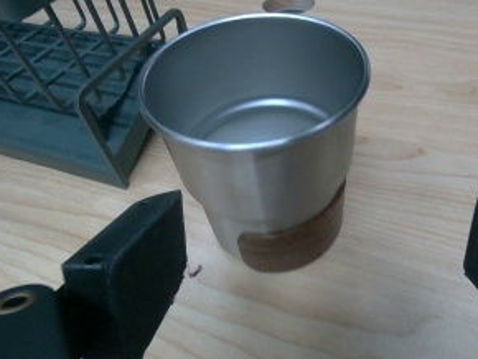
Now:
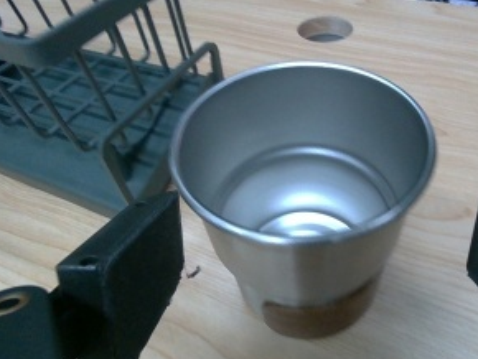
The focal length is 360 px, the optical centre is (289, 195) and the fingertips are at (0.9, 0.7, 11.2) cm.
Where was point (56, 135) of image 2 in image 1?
[35, 100]
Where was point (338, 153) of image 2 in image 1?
[295, 102]
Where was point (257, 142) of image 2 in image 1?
[222, 94]
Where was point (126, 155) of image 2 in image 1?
[102, 117]
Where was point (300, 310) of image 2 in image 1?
[271, 235]
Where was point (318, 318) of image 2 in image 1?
[290, 243]
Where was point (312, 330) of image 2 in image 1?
[286, 258]
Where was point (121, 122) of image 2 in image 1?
[95, 77]
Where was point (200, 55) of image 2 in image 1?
[166, 20]
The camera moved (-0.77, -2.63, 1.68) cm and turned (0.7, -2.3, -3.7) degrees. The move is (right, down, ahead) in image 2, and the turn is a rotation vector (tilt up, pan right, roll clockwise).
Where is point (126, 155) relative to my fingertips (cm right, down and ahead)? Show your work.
Same point in image 1: (102, 117)
Lens distortion: small
Corrected for the turn = (102, 117) rotated by (-0.7, 2.3, 3.7) degrees = (126, 112)
Parallax in y = 112 − 155 = -43 px
Pixels from centre = 112 − 195 = -83 px
Depth = (focal length × move down − pixels from centre × move ahead) ÷ parallax = (360 × (-2.63) − (-83) × 1.68) ÷ (-43) = (-946.8 − (-139.44)) ÷ (-43) = -807.36 ÷ (-43) = 18.8 cm
Right of the camera = (x − centre x) × depth ÷ focal length = (126 − 289) × 18.8 ÷ 360 = -8.5 cm
Down from the camera = (y − centre y) × depth ÷ focal length = (155 − 195) × 18.8 ÷ 360 = -2.1 cm
Offset = (right, down, depth) − fingertips = (-8.5, -2.1, 18.8) − (0.9, 0.7, 11.2) = (-9.4, -2.8, 7.6) cm
Between the fingers? no
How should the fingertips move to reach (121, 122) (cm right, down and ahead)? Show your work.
Same point in image 1: (95, 77)
Lens distortion: small
Corrected for the turn = (95, 77) rotated by (-0.7, 2.3, 3.7) degrees = (122, 73)
Parallax in y = 73 − 122 = -49 px
Pixels from centre = 73 − 195 = -122 px
Depth = (focal length × move down − pixels from centre × move ahead) ÷ parallax = (360 × (-2.63) − (-122) × 1.68) ÷ (-49) = (-946.8 − (-204.96)) ÷ (-49) = -741.84 ÷ (-49) = 15.1 cm
Right of the camera = (x − centre x) × depth ÷ focal length = (121 − 289) × 15.1 ÷ 360 = -7.0 cm
Down from the camera = (y − centre y) × depth ÷ focal length = (122 − 195) × 15.1 ÷ 360 = -3.1 cm
Offset = (right, down, depth) − fingertips = (-7.0, -3.1, 15.1) − (0.9, 0.7, 11.2) = (-7.9, -3.8, 3.9) cm
Between the fingers? no
